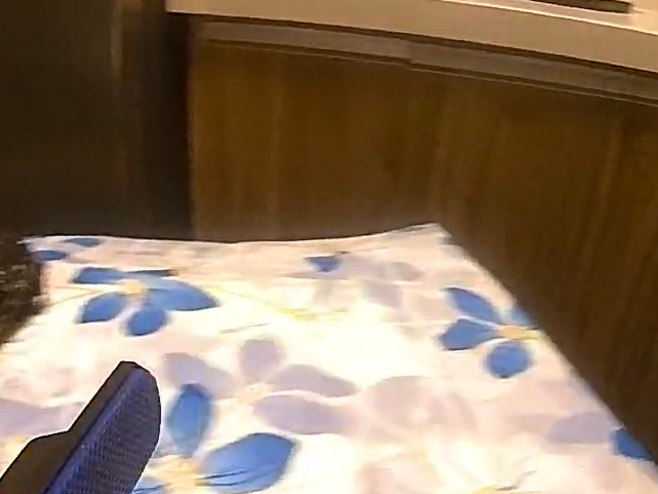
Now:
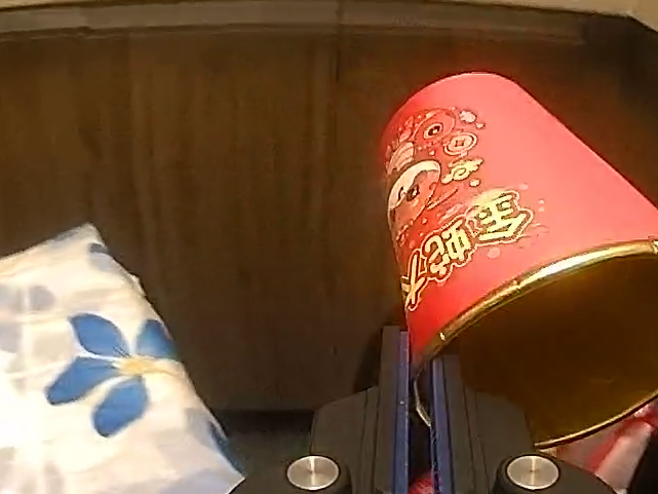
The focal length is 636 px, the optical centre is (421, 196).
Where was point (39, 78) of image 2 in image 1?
[351, 97]
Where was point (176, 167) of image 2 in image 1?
[465, 200]
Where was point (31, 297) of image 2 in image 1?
[394, 269]
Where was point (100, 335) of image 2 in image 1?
[475, 305]
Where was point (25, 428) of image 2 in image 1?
[421, 364]
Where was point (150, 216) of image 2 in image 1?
hidden
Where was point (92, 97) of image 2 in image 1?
[400, 123]
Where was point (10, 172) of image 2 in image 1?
[300, 176]
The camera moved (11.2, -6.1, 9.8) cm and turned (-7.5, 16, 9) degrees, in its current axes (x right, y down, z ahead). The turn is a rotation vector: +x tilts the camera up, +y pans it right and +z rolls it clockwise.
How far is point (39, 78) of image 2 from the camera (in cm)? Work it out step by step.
Same point in image 1: (351, 97)
Lens distortion: too large to triangulate
Depth by eye ≈ 64.5 cm
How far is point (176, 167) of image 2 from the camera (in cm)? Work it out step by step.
Same point in image 1: (465, 200)
Lens distortion: too large to triangulate
Depth by eye ≈ 72.8 cm
